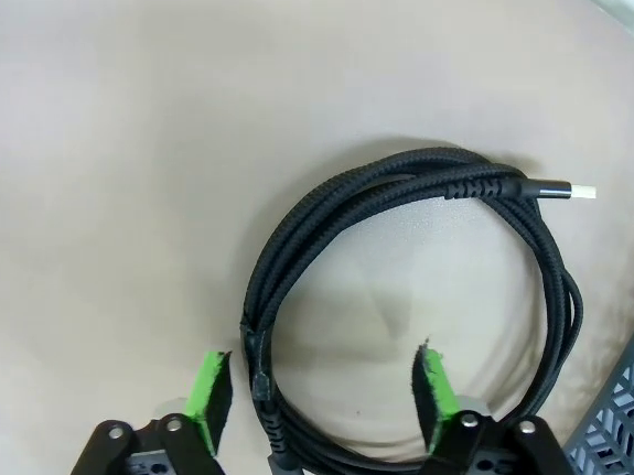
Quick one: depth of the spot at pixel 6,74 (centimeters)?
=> 11.6 cm
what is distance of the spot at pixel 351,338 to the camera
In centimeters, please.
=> 16.4 cm
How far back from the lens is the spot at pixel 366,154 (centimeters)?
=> 14.0 cm
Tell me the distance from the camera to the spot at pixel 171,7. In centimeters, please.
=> 11.7 cm
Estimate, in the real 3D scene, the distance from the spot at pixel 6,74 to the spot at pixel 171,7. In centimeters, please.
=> 7.6 cm
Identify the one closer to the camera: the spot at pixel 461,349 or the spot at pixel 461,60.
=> the spot at pixel 461,60
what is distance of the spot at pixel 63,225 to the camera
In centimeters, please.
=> 13.8 cm
